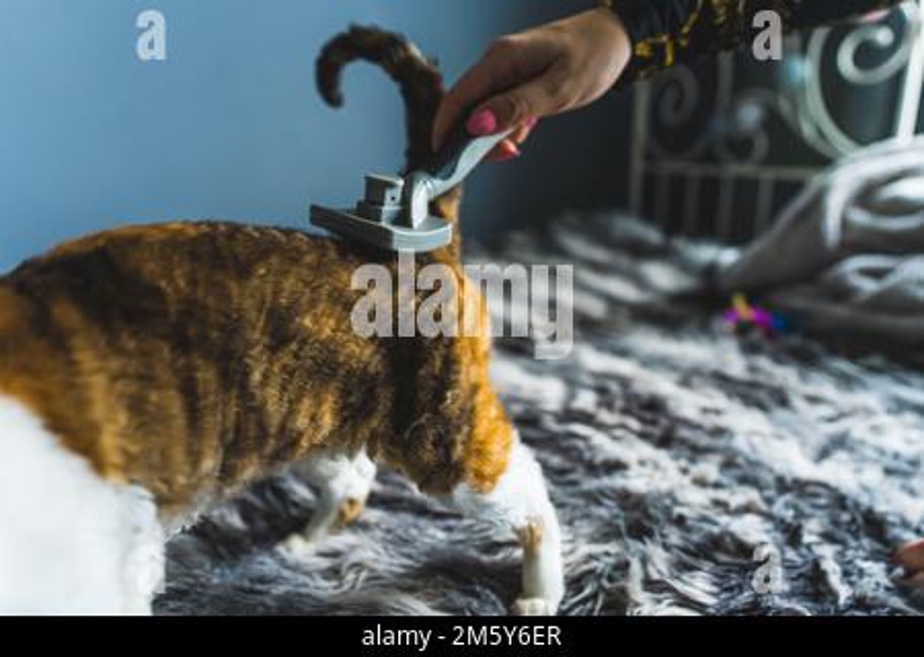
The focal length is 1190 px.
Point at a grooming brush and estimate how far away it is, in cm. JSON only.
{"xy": [409, 200], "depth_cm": 73.3}
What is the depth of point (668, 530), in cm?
98.8
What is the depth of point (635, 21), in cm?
86.6
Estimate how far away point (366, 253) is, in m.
0.735
